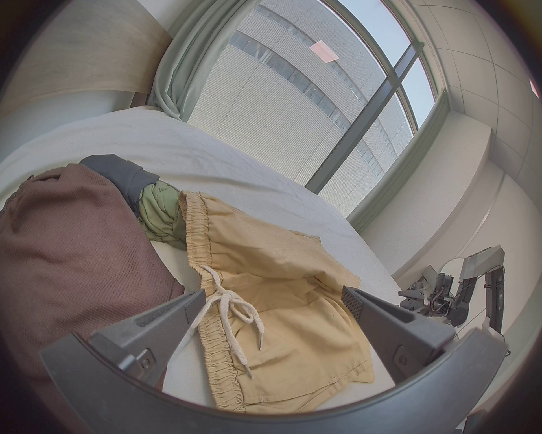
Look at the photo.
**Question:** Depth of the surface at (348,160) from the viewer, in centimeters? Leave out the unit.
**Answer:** 136.3

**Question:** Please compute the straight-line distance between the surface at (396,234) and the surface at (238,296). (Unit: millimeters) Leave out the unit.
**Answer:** 2208

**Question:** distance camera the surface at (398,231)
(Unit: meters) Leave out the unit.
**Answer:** 1.536

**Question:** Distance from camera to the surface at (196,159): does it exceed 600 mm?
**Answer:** No

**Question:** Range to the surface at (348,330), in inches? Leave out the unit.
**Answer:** 8.0

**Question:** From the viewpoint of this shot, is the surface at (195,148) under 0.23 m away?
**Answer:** No

